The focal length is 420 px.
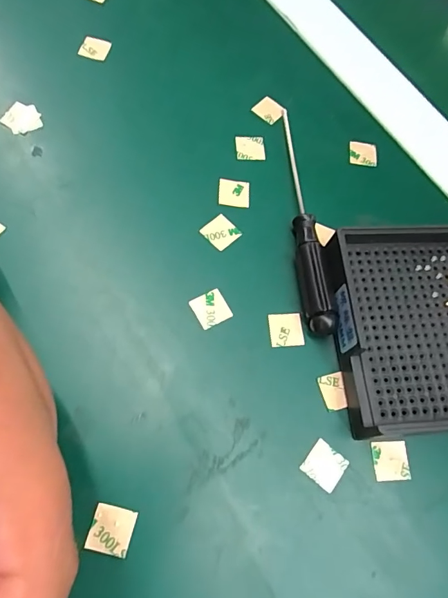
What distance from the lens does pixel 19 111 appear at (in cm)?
22.2

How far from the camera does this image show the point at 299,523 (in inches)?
6.48

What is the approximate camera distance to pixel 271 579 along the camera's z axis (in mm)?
157

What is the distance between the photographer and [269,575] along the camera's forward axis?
0.157 metres

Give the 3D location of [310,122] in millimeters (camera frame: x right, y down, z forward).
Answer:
(50, -102, 246)

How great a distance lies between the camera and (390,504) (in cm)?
17.1

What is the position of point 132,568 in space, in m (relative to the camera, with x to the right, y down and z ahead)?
(-0.033, 0.097, 0.153)

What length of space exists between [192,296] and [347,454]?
9.5 cm

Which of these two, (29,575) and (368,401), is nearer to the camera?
(29,575)

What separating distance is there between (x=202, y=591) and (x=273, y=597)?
0.086 ft

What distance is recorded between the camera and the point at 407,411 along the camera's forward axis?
0.567 feet

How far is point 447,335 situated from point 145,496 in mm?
144

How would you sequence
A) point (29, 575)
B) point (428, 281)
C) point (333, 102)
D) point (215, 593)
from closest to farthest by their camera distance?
point (29, 575)
point (215, 593)
point (428, 281)
point (333, 102)

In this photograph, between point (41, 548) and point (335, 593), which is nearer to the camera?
point (41, 548)

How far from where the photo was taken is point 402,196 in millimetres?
240

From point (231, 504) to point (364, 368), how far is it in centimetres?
7.7

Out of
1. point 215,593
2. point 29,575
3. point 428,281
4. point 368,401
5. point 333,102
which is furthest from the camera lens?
point 333,102

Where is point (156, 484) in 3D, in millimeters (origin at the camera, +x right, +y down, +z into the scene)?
(-26, 72, 165)

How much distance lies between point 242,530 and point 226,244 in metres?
0.124

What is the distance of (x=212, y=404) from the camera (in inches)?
7.12

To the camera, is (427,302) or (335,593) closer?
(335,593)

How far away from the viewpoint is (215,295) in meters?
0.195

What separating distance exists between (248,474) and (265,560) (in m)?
0.030
